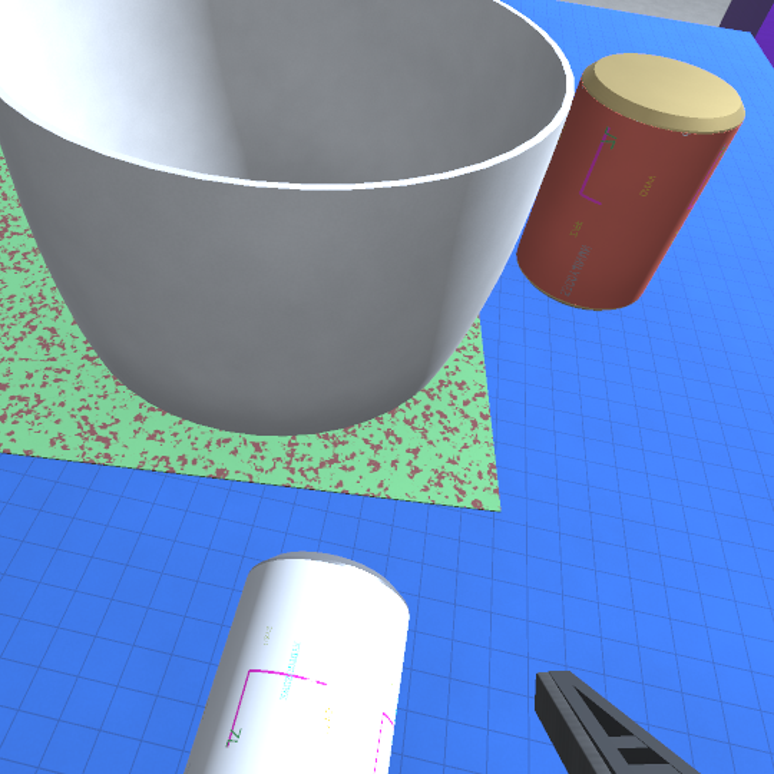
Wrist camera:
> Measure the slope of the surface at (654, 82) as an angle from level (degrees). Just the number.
0
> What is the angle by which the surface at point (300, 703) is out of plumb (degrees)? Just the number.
88
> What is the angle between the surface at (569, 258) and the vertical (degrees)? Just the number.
0
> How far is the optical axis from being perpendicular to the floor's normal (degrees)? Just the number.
47
